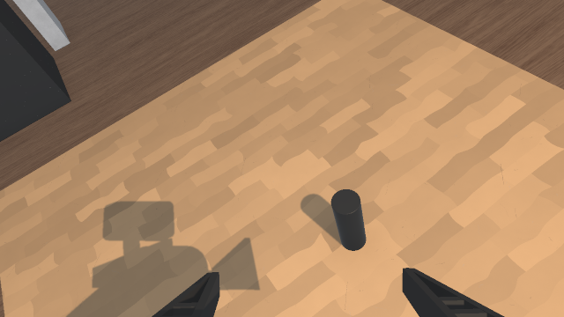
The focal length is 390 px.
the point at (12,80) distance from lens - 1.684 meters
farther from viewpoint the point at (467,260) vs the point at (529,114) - the point at (529,114)
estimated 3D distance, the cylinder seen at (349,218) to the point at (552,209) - 0.214 meters
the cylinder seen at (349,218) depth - 0.366 meters
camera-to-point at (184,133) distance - 0.594 meters
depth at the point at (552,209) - 0.399 meters
